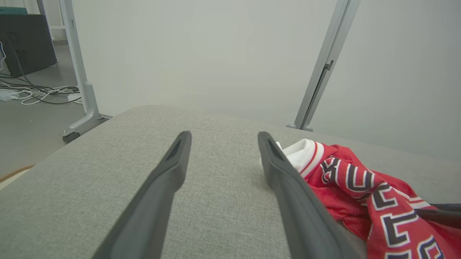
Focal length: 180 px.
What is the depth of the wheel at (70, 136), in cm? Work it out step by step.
Real size ≈ 7.5 cm
Endpoints: (63, 140), (79, 133)
Size in the image = √((79 - 63)² + (140 - 133)²) = 17 px
Depth = focal length · real size / size in the image = 180 · 7.5 / 17 = 79.4 cm
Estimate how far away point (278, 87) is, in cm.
66.8
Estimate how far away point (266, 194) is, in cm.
23.5
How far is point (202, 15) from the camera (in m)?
0.601
